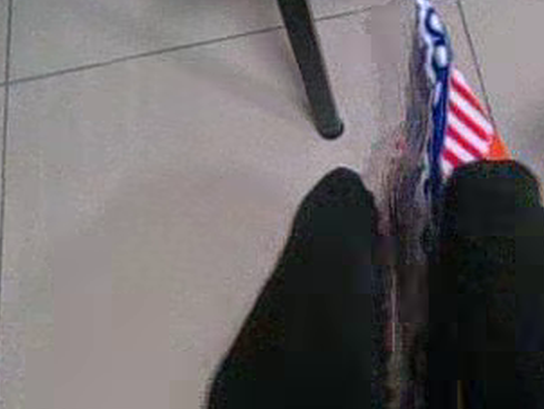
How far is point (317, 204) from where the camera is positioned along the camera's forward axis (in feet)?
0.285

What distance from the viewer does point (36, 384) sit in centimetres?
76.9

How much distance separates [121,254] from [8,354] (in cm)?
14.6

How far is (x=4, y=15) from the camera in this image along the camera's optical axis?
0.932 meters

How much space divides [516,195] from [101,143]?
80.0cm

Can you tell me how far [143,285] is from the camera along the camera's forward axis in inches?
30.87

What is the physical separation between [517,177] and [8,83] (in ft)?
2.922

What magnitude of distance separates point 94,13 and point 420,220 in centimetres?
88.3

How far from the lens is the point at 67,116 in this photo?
34.23 inches

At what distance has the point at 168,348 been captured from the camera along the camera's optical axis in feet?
2.481

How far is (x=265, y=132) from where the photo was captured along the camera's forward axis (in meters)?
0.811

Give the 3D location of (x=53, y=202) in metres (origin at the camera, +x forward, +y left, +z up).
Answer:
(0.835, 0.237, 0.004)

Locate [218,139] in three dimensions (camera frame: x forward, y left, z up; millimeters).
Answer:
(822, 57, 73)

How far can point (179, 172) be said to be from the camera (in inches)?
32.25

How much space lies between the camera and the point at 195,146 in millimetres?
825

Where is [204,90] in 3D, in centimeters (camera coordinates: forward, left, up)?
(84.4, 7.6, 13.0)

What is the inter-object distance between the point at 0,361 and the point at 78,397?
0.091m
